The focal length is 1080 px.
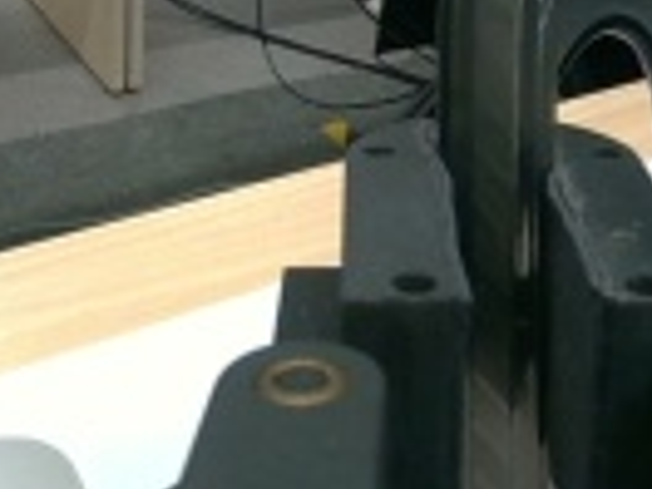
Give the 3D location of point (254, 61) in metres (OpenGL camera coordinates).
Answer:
(-0.138, 0.359, -2.086)

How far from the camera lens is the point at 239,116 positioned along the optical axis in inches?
75.71

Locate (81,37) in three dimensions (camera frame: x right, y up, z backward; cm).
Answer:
(-44.8, 38.5, -198.2)

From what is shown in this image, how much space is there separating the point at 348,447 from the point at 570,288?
2.9 centimetres

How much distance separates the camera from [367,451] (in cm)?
6.6

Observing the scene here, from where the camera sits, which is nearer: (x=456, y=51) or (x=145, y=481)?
(x=456, y=51)

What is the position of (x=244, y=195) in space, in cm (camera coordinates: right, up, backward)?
(-4.3, 2.7, -57.5)

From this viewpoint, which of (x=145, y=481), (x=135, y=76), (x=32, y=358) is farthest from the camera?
(x=135, y=76)

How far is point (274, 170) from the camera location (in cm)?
179.0

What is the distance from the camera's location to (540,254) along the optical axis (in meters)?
0.098

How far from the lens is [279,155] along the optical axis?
182.7 cm

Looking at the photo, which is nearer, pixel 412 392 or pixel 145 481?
pixel 412 392

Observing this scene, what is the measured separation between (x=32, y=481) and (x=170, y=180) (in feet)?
4.874

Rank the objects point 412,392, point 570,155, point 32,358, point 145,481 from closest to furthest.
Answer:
point 412,392 < point 570,155 < point 145,481 < point 32,358

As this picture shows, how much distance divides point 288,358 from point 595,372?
23mm

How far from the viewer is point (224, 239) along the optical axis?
0.541m

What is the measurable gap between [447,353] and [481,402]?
0.021 metres

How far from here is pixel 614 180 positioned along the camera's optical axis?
9.5 centimetres

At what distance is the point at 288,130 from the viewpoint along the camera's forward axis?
1898 mm

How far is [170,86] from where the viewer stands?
1.987 m

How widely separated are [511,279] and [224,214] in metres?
0.465

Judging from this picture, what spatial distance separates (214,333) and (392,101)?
156.5cm

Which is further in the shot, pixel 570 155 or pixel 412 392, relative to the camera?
pixel 570 155
